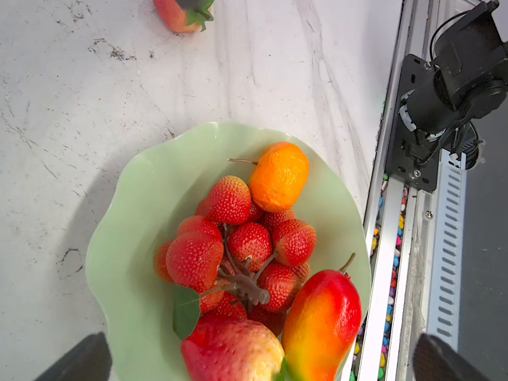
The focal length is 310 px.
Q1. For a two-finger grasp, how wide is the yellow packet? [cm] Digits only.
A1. No yellow packet in this image.

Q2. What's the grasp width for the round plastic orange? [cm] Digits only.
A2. 4.3

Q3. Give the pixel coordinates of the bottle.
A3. Bottle not found.

